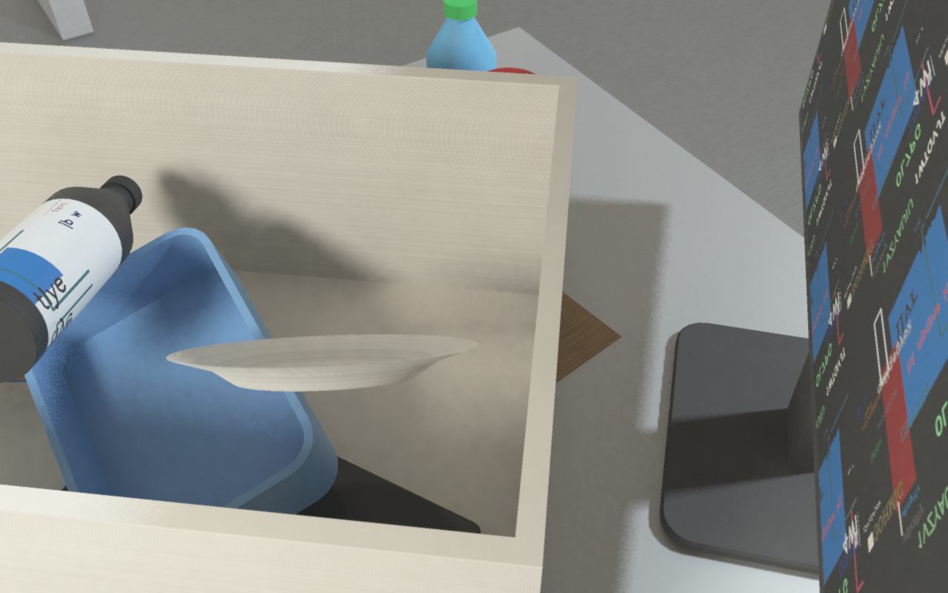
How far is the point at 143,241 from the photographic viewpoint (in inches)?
33.19

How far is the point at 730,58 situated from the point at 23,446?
2.166 m

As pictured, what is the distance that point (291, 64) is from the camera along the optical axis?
2.294ft

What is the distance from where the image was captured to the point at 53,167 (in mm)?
793

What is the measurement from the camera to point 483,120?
2.320 feet

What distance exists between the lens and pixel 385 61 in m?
2.465

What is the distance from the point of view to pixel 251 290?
2.747ft

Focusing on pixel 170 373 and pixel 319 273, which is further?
pixel 319 273

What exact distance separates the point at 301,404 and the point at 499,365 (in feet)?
0.683

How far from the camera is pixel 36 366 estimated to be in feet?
2.206

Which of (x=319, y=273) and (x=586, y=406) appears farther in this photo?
(x=319, y=273)

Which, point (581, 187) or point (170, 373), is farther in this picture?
point (581, 187)

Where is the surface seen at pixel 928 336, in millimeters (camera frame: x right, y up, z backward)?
(195, -17, -396)

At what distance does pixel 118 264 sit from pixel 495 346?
1.006 ft

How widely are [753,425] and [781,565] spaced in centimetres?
11.7

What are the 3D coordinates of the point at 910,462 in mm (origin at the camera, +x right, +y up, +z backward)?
(186, -71, -394)

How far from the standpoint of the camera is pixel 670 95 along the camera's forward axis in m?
2.344
